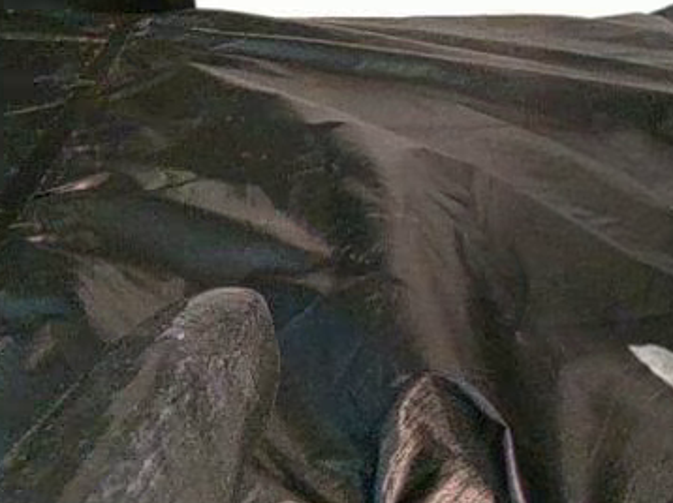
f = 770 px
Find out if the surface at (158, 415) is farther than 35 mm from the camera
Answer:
Yes.
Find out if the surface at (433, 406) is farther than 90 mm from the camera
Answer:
Yes.
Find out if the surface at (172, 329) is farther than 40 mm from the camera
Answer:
Yes.
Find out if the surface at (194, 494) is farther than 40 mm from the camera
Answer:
Yes.
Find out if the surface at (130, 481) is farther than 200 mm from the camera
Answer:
No.
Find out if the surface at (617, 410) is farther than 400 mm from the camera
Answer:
No.
